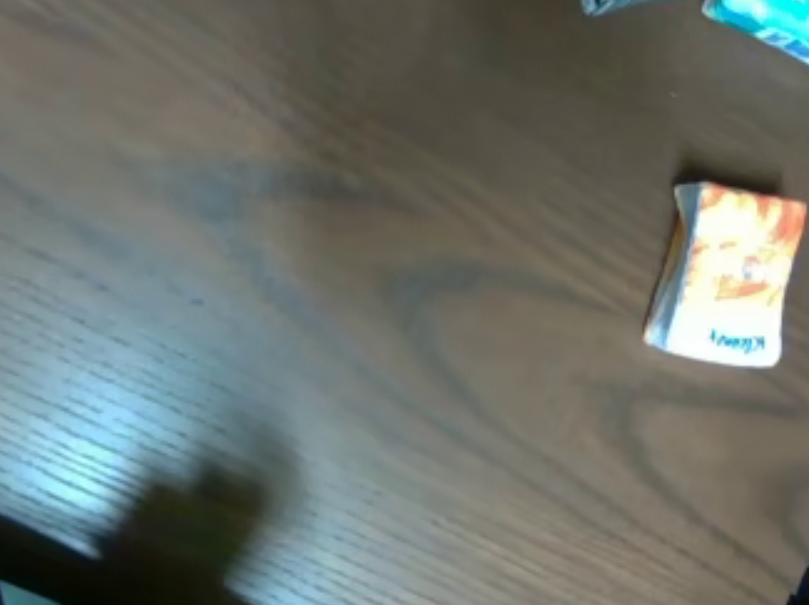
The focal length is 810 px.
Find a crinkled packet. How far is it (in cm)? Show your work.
Position in the image: (740, 230)
Opposite edges: (709, 359), (742, 193)
Apparent size = sqrt((742 - 709)^2 + (359 - 193)^2) = 169 px
Actual size: about 7.1 cm
Depth = focal length * actual size / apparent size = 810 * 7.1 / 169 = 34.0 cm
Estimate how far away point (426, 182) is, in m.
0.346
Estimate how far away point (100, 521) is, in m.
0.334
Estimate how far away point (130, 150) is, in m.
0.325
